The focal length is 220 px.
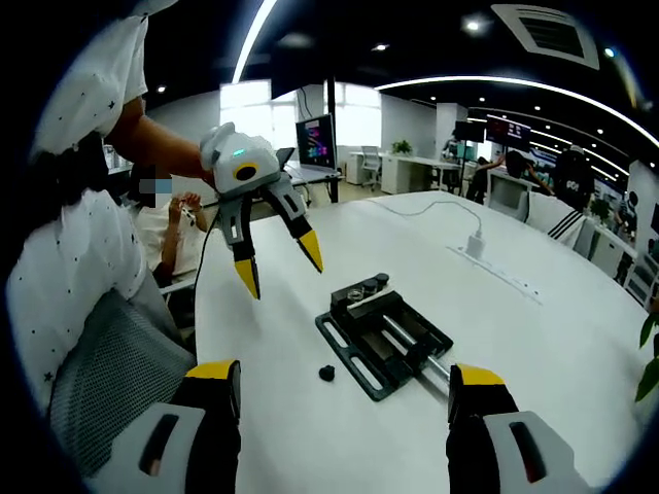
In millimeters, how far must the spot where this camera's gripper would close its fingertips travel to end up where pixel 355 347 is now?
146

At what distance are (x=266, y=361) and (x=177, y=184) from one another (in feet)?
14.576

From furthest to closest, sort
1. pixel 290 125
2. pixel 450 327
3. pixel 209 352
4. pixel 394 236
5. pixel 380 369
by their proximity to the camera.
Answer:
pixel 290 125 → pixel 394 236 → pixel 450 327 → pixel 209 352 → pixel 380 369

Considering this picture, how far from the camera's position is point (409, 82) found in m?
3.274

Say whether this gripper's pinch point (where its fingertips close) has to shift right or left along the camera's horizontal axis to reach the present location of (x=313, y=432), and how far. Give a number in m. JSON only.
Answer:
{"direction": "left", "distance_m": 0.030}

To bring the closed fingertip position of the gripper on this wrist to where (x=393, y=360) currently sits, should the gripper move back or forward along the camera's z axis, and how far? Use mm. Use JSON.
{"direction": "forward", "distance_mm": 99}

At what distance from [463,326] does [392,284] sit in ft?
0.488

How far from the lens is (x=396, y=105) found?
450.4 centimetres

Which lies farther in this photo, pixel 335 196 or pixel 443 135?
pixel 443 135

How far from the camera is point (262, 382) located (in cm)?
22.0

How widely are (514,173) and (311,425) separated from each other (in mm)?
2000

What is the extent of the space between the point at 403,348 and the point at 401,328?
0.024 metres

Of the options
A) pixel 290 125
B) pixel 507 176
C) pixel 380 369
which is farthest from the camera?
pixel 290 125

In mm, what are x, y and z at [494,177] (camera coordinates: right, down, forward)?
(1316, -717, 1411)

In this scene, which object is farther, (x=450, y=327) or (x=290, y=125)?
(x=290, y=125)

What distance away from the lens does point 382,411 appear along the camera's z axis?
0.191 m

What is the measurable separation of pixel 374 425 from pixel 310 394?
79mm

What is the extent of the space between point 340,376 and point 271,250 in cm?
35.3

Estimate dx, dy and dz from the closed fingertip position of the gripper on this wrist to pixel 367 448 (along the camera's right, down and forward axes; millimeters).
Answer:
(23, 120, 29)

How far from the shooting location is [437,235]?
1.898 feet

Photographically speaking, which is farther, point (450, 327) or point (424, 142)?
point (424, 142)

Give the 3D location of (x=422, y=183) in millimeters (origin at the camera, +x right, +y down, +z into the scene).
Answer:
(1642, -1547, 3908)

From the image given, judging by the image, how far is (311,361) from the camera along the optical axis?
251 mm

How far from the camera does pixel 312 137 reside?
839 millimetres

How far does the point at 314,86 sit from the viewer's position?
11.538 ft

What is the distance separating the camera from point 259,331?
289mm

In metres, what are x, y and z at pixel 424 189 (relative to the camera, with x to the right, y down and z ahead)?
(1.721, -1.458, 4.017)
